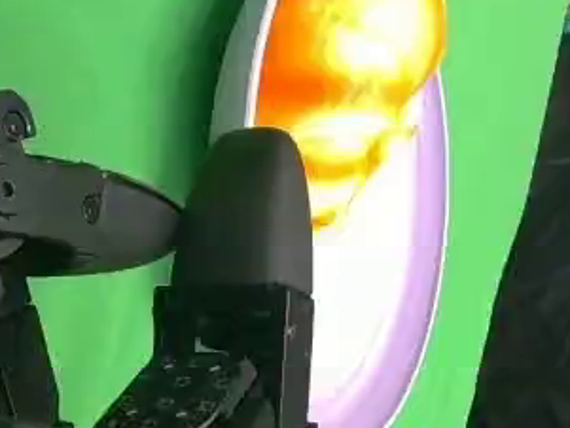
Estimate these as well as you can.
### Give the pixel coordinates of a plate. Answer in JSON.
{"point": [411, 328]}

